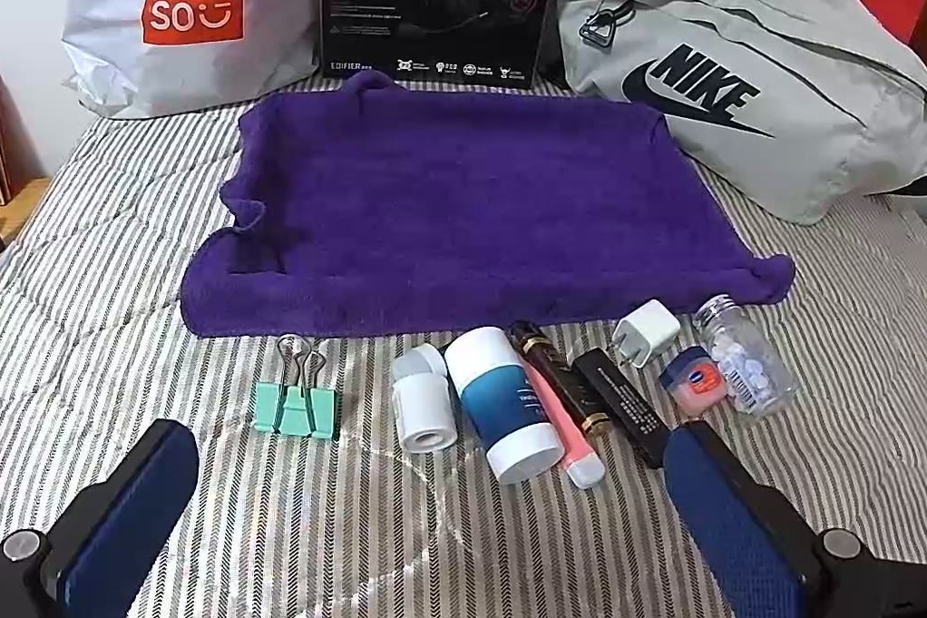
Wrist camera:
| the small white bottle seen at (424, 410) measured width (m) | 0.029 |
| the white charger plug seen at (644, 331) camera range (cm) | 30.3 |
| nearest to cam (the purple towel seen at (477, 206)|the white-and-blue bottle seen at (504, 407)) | white-and-blue bottle |
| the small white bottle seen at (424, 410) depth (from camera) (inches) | 10.3 |
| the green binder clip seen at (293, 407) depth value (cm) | 27.1 |
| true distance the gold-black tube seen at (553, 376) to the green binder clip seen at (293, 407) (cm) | 13.7 |
